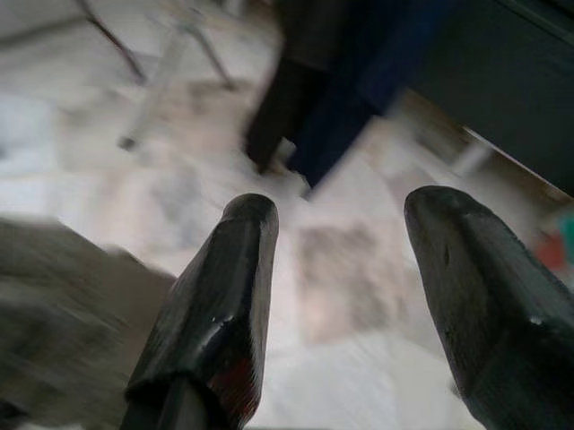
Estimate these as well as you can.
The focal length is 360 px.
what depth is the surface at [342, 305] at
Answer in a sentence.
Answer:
Looking through the camera, the surface at [342, 305] is about 903 mm away.
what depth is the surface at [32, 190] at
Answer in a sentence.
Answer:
Looking through the camera, the surface at [32, 190] is about 816 mm away.
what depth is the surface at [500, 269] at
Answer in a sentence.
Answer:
Looking through the camera, the surface at [500, 269] is about 60 mm away.
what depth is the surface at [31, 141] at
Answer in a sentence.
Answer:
Looking through the camera, the surface at [31, 141] is about 872 mm away.
